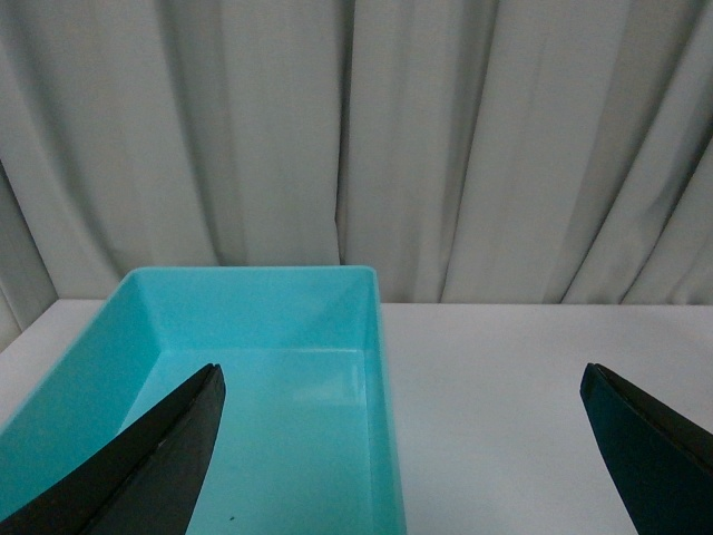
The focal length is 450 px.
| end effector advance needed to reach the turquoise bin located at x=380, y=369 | 0.172 m. |
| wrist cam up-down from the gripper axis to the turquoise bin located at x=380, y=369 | Down: 0.156 m. |
